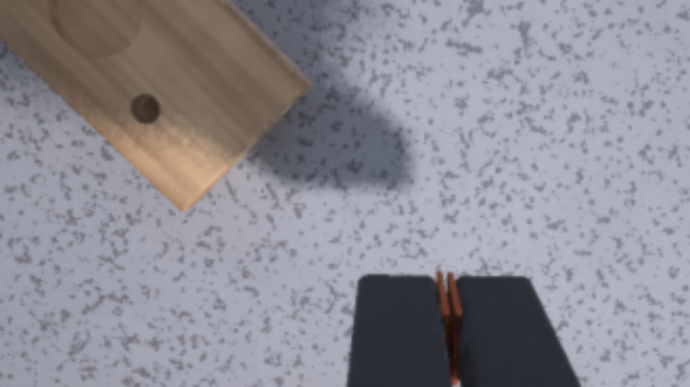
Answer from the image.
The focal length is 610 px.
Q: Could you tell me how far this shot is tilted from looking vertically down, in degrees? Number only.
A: 12
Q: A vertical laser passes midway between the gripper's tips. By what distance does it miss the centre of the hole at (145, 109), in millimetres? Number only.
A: 69
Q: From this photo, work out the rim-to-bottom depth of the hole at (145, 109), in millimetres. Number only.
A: 7
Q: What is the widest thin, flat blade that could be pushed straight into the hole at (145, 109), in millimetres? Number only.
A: 6
